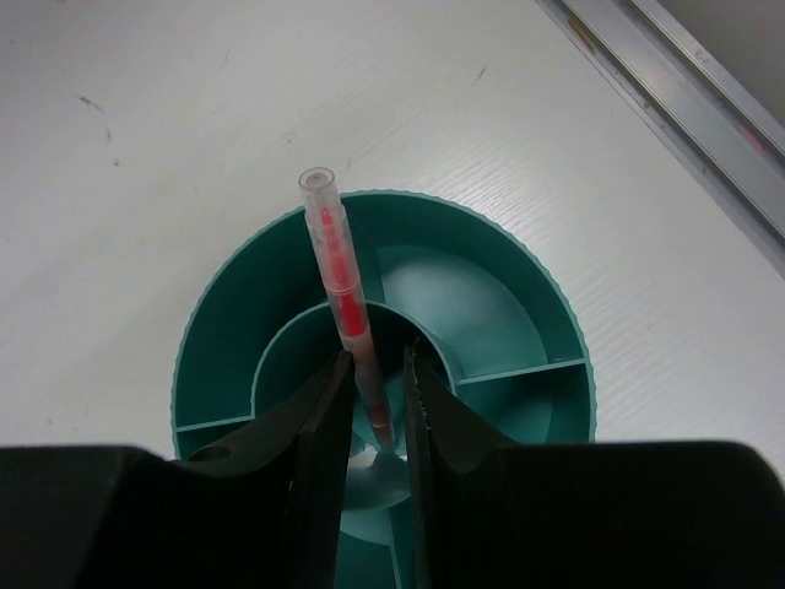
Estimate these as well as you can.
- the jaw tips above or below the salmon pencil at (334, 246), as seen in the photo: below
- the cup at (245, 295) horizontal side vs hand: left
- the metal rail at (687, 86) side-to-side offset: 0.17 m to the right
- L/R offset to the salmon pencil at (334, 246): 0.01 m to the left
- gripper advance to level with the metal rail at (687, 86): 0.19 m
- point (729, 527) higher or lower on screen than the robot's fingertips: lower
